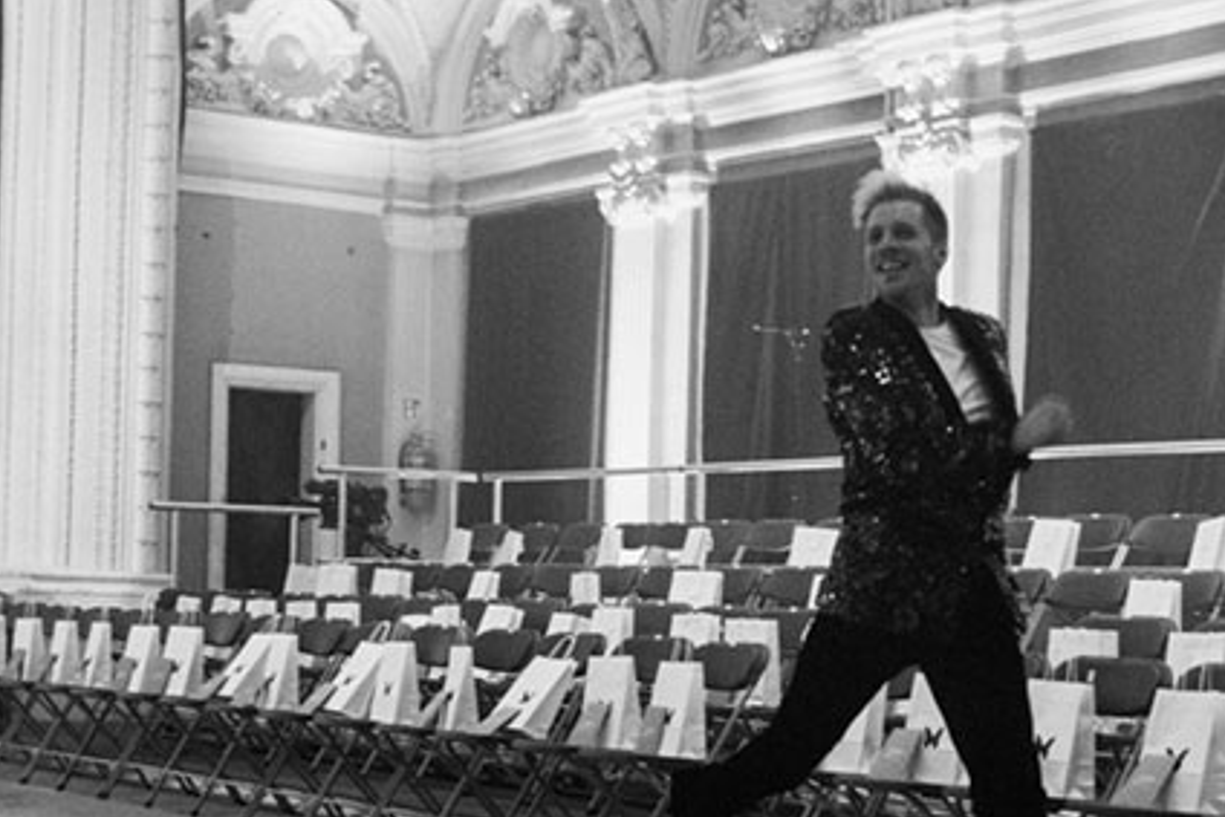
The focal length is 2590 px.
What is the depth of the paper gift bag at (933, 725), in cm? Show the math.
Edges: (917, 676), (956, 787)
Real span ≈ 30.3 cm
Apparent span = √((956 - 917)² + (787 - 676)²) = 118 px
Depth = focal length · real span / apparent span = 2590 · 30.3 / 118 = 665.1 cm
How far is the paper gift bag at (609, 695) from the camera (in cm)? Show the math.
Edges: (611, 654), (611, 749)
Real span ≈ 28.4 cm
Apparent span = 749 - 654 = 95 px
Depth = focal length · real span / apparent span = 2590 · 28.4 / 95 = 774.3 cm
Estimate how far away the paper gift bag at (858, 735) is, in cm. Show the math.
Edges: (885, 690), (829, 773)
Real span ≈ 27.3 cm
Apparent span = √((885 - 829)² + (773 - 690)²) = 100 px
Depth = focal length · real span / apparent span = 2590 · 27.3 / 100 = 707.1 cm
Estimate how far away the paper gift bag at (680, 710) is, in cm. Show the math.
Edges: (676, 660), (675, 759)
Real span ≈ 28.7 cm
Apparent span = √((676 - 675)² + (759 - 660)²) = 99 px
Depth = focal length · real span / apparent span = 2590 · 28.7 / 99 = 750.8 cm
